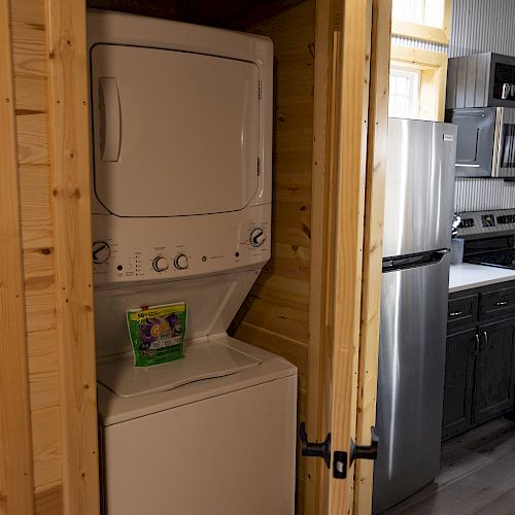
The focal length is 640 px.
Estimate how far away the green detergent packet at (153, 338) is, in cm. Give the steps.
Endpoints: (156, 304), (156, 364)
Physical size ≈ 18.8 cm
Size in pixels = 364 − 304 = 60 px
Depth = focal length × physical size / size in pixels = 640 × 18.8 / 60 = 200.5 cm
